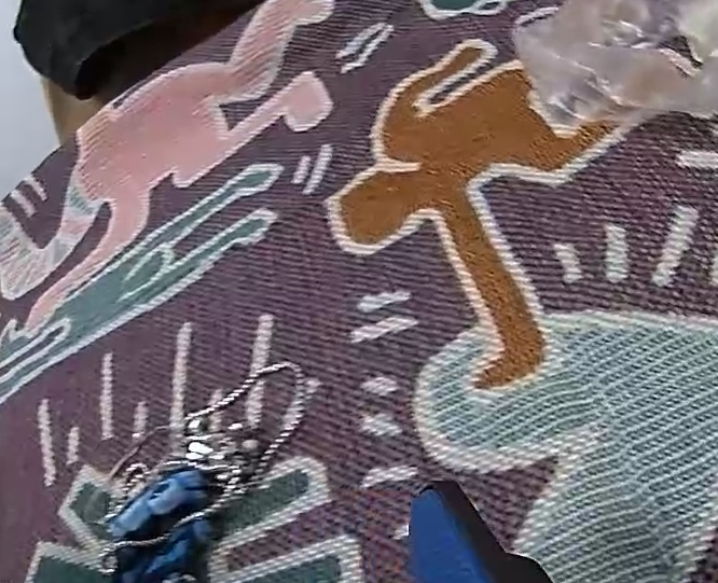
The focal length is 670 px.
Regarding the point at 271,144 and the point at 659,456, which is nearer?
the point at 659,456

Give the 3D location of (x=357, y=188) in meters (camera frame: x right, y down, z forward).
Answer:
(0.000, -0.046, 0.294)

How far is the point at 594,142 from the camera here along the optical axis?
0.803 ft

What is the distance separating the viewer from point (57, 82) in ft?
1.887

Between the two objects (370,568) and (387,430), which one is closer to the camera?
(370,568)

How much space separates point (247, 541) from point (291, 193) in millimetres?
172

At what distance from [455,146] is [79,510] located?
0.226m

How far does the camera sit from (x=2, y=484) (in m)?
0.293

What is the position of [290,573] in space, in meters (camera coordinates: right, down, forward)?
(-0.019, 0.089, 0.196)

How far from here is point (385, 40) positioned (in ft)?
1.189

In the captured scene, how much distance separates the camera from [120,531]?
0.213m

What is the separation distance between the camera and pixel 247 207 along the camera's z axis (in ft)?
1.088

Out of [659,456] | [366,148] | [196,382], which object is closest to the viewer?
[659,456]

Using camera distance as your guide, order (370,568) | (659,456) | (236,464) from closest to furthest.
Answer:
1. (659,456)
2. (370,568)
3. (236,464)

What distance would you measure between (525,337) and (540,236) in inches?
1.64

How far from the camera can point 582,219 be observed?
0.748ft

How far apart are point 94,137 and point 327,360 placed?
0.278 metres

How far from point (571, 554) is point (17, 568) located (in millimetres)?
233

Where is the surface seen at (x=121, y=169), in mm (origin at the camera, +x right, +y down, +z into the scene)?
(-157, -84, 421)

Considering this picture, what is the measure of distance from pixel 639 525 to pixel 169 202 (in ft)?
1.021

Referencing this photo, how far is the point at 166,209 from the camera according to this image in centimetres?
37.4

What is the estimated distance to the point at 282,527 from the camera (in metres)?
0.208
